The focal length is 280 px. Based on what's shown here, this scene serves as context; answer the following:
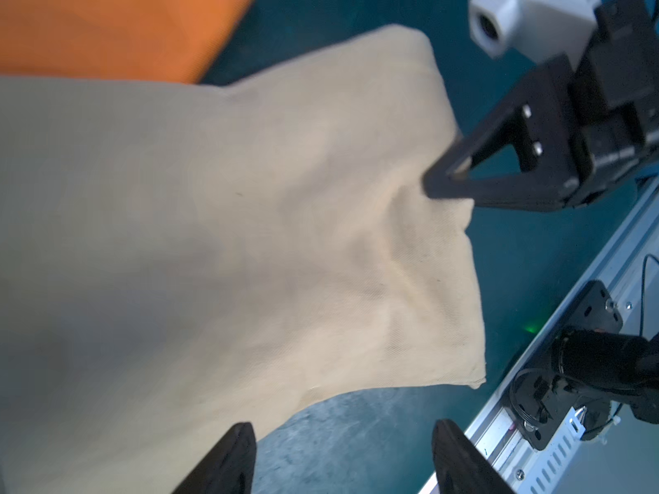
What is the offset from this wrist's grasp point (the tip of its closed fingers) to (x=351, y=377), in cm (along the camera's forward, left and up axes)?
(11.6, -1.0, -4.2)

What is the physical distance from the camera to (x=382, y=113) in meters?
0.20

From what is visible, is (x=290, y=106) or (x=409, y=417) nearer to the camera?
(x=290, y=106)

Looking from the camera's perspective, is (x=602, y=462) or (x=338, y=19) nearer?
(x=338, y=19)

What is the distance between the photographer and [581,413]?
295 millimetres

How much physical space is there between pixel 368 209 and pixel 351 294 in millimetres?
57

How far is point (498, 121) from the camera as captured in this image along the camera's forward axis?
163 millimetres

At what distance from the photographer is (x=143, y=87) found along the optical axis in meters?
0.19

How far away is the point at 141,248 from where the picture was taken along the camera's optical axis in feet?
0.60

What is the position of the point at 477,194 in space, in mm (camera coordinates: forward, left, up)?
(162, -90, 30)

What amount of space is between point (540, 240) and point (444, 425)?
315mm

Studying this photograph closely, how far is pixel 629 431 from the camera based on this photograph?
31.7 cm

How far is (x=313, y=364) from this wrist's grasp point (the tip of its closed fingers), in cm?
11.0

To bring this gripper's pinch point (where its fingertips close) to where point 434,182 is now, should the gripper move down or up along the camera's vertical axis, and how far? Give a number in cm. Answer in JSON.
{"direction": "up", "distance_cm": 9.1}

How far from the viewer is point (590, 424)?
0.30 metres

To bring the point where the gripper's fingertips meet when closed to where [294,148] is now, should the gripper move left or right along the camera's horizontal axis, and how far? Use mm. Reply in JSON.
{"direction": "left", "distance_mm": 30}

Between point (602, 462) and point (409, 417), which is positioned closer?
point (409, 417)

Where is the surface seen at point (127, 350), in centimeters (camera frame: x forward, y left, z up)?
(18.0, 12.5, -6.0)

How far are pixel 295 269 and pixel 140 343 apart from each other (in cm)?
10.5

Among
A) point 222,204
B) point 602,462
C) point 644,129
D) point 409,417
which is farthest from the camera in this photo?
point 602,462

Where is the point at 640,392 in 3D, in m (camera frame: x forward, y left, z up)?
(0.221, -0.274, -0.119)

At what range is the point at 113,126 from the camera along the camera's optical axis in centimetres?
18.5

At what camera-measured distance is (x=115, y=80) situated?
0.612 ft

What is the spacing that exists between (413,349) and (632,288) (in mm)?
362

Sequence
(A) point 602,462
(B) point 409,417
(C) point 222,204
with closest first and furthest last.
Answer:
(C) point 222,204 → (B) point 409,417 → (A) point 602,462

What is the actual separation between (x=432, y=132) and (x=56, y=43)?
243 mm
